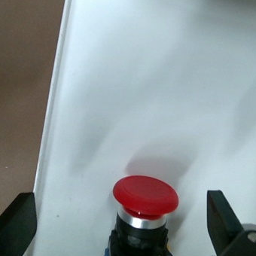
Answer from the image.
How far does the button seen at (145, 195) extend at its longest?
roughly 0.039 m
So how far away from us is the button seen at (145, 195) in this picture?
roughly 0.169 m
Hey, how wide's the button seen at (145, 195)?
roughly 0.026 m
